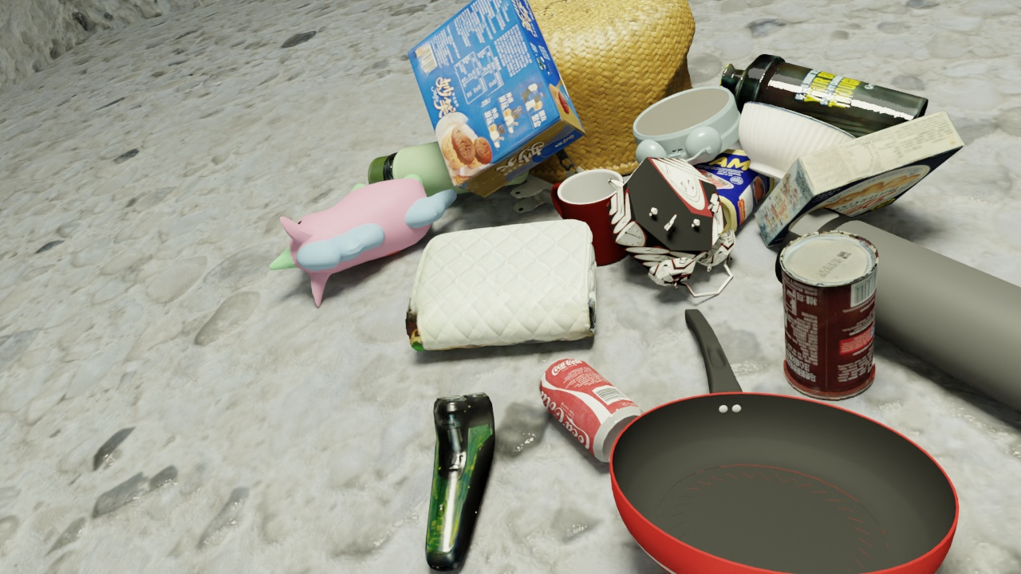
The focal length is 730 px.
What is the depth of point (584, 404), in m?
0.591
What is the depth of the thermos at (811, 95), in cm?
86.9
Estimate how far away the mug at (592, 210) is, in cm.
83.3
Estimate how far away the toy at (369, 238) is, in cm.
92.1
